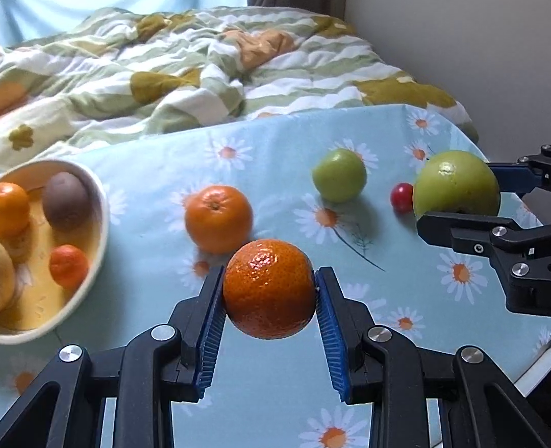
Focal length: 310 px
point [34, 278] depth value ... 22.6 centimetres
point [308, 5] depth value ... 123.1 centimetres
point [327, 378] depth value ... 22.2 centimetres
